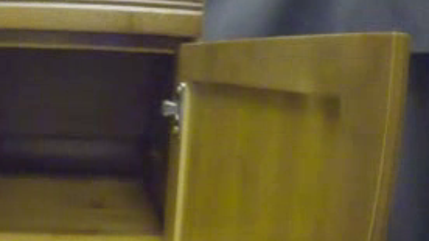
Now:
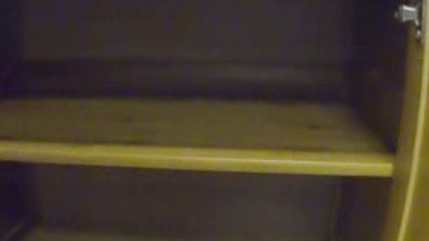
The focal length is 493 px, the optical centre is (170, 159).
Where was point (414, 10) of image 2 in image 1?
[174, 105]
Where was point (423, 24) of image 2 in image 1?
[181, 119]
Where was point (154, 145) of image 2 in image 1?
out of view
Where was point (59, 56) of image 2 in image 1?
out of view
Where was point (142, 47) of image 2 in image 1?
out of view
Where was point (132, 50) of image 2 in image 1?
out of view
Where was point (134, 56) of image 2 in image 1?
out of view
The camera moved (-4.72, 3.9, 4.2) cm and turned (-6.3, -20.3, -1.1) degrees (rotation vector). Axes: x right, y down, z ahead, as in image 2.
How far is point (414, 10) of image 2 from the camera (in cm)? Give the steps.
Same point in image 1: (174, 105)
Lens distortion: too large to triangulate
Depth by eye ≈ 35.7 cm
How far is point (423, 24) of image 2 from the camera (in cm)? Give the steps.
Same point in image 1: (181, 119)
Lens distortion: too large to triangulate
Depth by eye ≈ 34.8 cm
